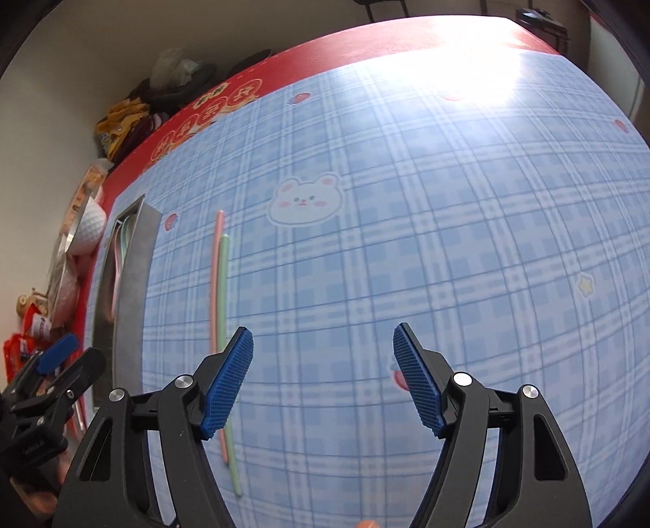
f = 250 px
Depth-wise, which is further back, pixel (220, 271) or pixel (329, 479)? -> pixel (220, 271)
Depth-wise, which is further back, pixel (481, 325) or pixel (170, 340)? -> pixel (170, 340)
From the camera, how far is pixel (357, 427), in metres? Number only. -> 0.128
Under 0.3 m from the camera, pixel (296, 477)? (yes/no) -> Yes
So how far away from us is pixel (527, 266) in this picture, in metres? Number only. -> 0.118
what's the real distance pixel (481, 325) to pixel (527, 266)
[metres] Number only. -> 0.051
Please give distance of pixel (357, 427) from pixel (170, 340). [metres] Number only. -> 0.188
